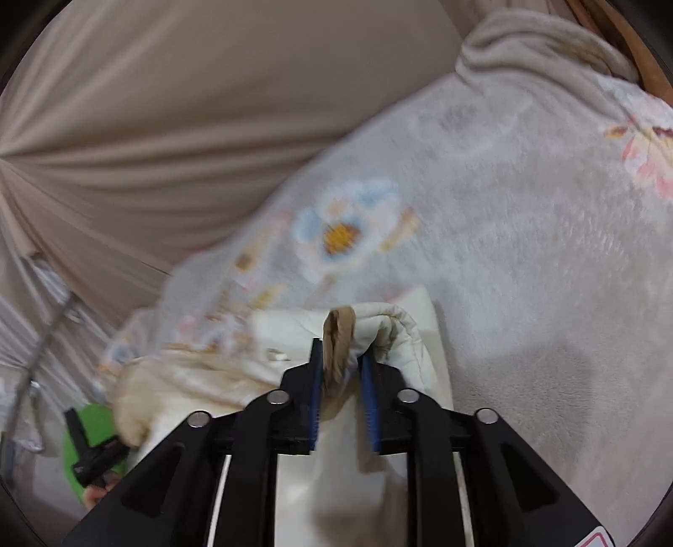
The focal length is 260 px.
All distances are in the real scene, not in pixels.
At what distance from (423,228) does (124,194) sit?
0.67m

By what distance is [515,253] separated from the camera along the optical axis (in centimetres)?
17.3

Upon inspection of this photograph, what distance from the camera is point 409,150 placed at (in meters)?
0.34

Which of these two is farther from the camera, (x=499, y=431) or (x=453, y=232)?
(x=453, y=232)

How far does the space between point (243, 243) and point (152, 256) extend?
1.112ft

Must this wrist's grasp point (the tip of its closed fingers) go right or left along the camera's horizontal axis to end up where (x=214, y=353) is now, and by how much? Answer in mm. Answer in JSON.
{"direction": "left", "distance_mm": 221}

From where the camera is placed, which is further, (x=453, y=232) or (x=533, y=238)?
(x=453, y=232)

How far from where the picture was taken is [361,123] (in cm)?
44.5

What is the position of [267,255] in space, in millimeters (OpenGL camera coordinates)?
(-118, 46, -425)

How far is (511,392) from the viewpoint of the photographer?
123 millimetres

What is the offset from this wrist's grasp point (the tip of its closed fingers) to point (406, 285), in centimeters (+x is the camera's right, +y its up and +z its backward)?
(6.2, 3.4, -10.8)

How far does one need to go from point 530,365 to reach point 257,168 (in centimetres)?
54.6

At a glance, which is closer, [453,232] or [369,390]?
[369,390]

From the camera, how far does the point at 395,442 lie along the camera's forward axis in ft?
0.22

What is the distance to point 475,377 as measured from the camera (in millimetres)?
146

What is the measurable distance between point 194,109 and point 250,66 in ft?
0.43

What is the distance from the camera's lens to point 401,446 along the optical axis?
0.07m

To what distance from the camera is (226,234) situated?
0.61 metres

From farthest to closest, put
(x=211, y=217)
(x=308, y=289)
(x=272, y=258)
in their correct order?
(x=211, y=217)
(x=272, y=258)
(x=308, y=289)

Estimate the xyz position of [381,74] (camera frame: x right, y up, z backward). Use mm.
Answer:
(80, 384, -364)

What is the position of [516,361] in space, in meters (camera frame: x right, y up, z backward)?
(0.113, -0.050, -0.133)

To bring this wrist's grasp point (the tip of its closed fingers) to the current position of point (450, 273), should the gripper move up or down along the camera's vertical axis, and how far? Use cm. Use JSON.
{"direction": "up", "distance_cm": 4.5}

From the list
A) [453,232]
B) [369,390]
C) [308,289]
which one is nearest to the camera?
[369,390]

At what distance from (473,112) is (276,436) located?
0.41 meters

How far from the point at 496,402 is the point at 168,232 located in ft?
2.42

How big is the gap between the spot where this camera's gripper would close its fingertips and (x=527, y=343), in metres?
0.12

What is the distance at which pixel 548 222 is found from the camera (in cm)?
16.1
